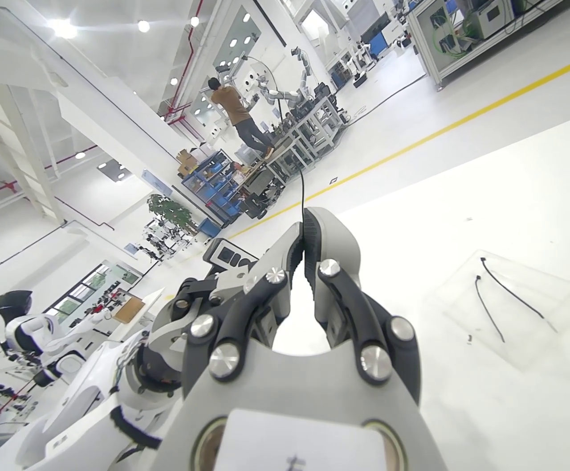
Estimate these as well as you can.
- Please tell me the depth of point (166,212) as seen from the camera. (Unit: m) Format: JSON
- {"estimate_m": 4.74}
- In this picture, how far from the camera is point (432,102), in m? Format: JSON
- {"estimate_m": 2.42}
- Which one is more in the foreground, the potted plant at (170,210) or point (98,332)? Format: JSON
- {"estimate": "point (98,332)"}
- Depth to point (396,31), please. (Unit: m) Format: JSON
- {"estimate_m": 4.65}
